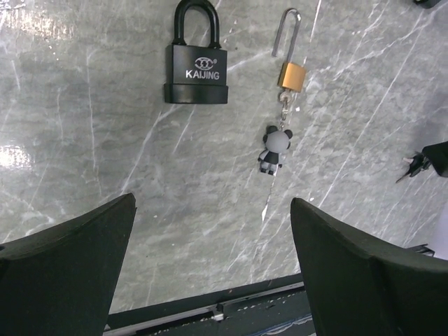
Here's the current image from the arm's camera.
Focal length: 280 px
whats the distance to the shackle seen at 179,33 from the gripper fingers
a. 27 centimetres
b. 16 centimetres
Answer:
b.
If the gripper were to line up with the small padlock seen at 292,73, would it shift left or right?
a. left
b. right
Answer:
b.
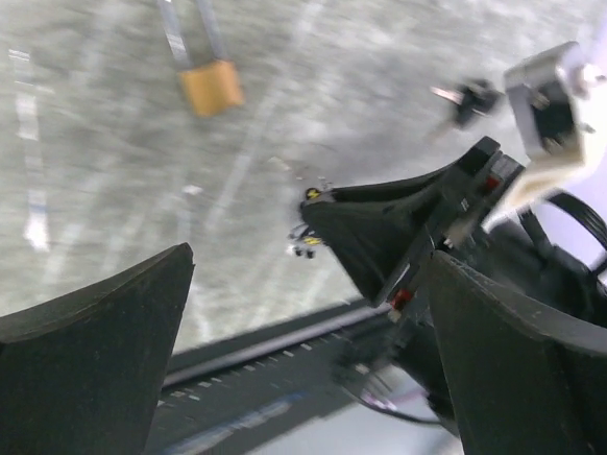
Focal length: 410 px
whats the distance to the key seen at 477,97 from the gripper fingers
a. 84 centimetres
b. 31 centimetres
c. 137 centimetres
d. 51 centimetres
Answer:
b.
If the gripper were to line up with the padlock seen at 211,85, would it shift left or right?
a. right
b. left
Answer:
b.
